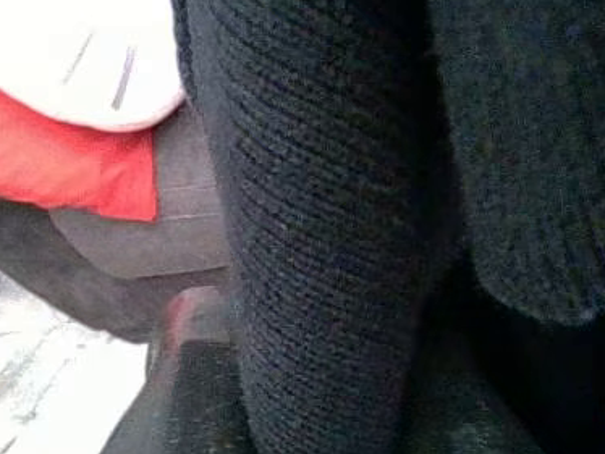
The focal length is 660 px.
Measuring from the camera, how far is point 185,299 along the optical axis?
8.7cm

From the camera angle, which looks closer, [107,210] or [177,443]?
[177,443]

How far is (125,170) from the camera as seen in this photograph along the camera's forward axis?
726mm

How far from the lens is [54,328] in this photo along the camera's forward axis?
1.258m

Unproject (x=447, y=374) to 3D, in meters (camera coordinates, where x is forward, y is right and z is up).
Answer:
(0.068, 0.015, -0.015)

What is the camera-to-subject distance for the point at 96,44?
0.629 metres

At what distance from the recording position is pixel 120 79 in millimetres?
641

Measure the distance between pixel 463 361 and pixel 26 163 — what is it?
27.92 inches

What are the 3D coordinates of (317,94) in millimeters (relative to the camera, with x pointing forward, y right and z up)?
(52, 1, 10)

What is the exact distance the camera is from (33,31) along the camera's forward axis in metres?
0.615

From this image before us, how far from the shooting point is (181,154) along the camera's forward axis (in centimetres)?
73.0

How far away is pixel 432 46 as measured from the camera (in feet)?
0.181

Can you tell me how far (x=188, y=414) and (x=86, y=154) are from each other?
688 mm

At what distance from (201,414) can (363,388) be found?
0.016m

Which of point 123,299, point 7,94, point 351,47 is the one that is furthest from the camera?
point 123,299

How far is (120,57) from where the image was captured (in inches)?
25.15

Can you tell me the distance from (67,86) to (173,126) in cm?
13.7

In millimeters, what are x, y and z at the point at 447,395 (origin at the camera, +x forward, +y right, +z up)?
(65, 14, -17)

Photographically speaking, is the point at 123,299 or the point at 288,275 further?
the point at 123,299

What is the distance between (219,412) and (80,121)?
63.8 centimetres

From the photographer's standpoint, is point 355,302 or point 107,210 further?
point 107,210

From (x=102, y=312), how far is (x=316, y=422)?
1013 mm

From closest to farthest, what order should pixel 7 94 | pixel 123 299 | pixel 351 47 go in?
pixel 351 47 < pixel 7 94 < pixel 123 299
